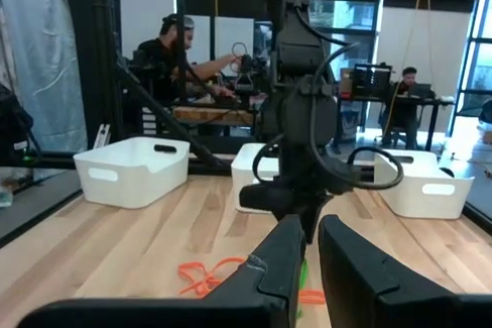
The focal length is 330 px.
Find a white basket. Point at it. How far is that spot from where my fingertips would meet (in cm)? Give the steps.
Where the fingertips would meet: pixel (316, 234), depth: about 10.9 cm
White basket: pixel (129, 173), depth: about 54.7 cm
Forward = object depth - fingertip depth = 54.7 - 10.9 = 43.8 cm
Right of the fingertips: about -26.9 cm
Down from the fingertips: about -2.7 cm
Total distance = sqrt(forward^2 + right^2 + down^2) = sqrt(43.8^2 + (-26.9)^2 + (-2.7)^2) = 51.5 cm
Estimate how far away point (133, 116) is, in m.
0.798
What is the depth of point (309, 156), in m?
0.355
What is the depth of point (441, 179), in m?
0.569
